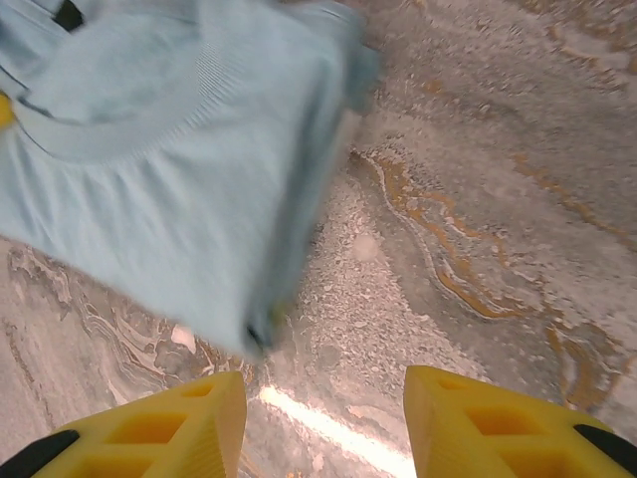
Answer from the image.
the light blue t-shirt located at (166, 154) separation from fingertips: 5.4 inches.
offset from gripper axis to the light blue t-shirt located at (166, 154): Left: 2.9 inches, up: 1.2 inches.
